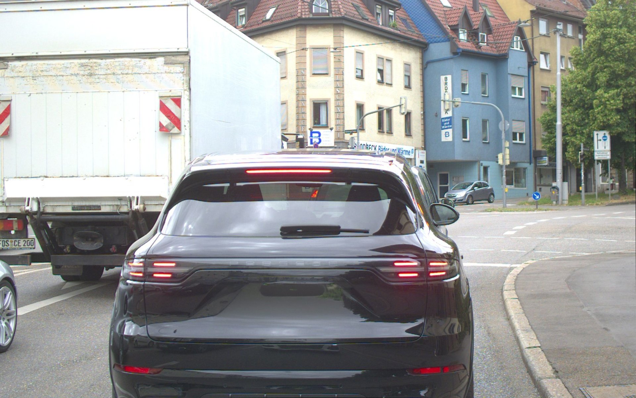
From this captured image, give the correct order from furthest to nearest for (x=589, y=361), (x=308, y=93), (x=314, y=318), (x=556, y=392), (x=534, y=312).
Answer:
(x=308, y=93) → (x=534, y=312) → (x=589, y=361) → (x=556, y=392) → (x=314, y=318)

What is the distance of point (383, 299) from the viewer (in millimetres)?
5621

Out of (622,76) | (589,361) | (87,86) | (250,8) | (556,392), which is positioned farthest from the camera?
(250,8)

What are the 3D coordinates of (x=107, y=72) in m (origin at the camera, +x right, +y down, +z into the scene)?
(-2.44, -1.42, 13.28)

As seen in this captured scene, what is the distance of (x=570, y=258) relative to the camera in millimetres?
18995

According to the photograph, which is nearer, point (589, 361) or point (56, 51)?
point (589, 361)

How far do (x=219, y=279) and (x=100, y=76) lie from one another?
825 cm

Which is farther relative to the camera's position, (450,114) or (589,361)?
(450,114)

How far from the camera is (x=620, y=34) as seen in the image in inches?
2519

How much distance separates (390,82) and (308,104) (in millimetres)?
7089

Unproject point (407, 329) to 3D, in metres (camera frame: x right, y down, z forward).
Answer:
(0.46, 0.66, 5.62)

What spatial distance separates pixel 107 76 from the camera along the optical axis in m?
13.3

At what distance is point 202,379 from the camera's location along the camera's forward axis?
5.57m

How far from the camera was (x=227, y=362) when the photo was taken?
5.55 m

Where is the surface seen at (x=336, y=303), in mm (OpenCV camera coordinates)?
(101, 525, 5516)

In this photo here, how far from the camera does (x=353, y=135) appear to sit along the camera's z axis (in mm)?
69124

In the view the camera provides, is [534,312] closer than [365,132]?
Yes

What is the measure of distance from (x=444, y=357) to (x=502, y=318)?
6363 mm

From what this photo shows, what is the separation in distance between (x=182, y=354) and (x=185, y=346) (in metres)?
0.05

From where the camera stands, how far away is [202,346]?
5.59 meters

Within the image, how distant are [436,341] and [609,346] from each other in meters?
3.97

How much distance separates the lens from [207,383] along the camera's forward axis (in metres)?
5.65

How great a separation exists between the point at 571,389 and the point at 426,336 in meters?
2.55
